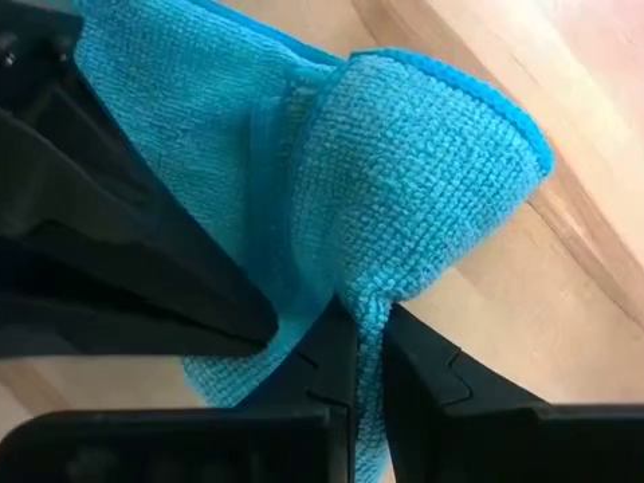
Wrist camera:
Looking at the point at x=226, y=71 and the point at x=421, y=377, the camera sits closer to the point at x=421, y=377.
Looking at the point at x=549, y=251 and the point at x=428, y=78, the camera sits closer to the point at x=428, y=78.
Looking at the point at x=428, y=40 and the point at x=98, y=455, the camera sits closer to the point at x=98, y=455.
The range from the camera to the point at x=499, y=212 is 9.3 centimeters.
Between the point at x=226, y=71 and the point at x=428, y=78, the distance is 5.6 centimeters.
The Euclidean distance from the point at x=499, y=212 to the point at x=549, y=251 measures 7.8 centimeters.
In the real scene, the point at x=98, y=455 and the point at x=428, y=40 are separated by 15.5 centimeters, point to point.
